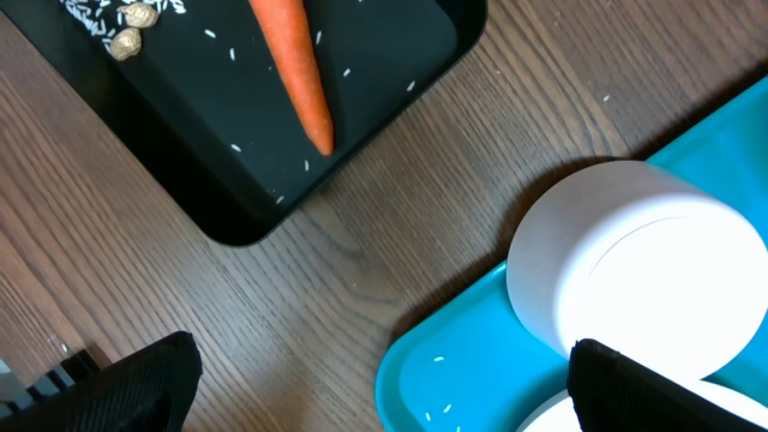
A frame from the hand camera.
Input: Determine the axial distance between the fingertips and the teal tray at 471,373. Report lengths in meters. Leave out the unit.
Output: 0.106
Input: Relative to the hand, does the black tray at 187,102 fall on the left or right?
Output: left
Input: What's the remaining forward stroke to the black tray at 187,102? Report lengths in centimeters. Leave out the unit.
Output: 17.2
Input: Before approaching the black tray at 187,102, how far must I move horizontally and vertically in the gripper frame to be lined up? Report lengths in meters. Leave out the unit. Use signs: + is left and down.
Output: 0.120, -0.031
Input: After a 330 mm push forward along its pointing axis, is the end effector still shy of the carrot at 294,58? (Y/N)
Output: N
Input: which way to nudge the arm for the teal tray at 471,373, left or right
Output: right
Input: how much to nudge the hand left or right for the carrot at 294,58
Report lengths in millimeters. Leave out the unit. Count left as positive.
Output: 48
